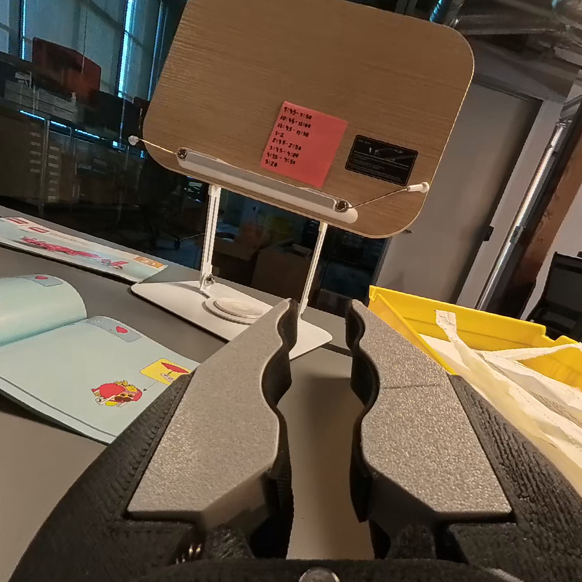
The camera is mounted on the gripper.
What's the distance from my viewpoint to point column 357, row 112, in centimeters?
About 42.4 centimeters.
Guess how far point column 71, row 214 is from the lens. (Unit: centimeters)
Maybe 376.3 centimeters.
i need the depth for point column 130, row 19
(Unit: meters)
Maybe 5.186 meters.
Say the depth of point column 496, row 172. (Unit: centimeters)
Approximately 375.0 centimeters.
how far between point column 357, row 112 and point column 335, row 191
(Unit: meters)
Around 0.089 meters, point to point.
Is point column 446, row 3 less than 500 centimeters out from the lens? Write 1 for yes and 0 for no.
1
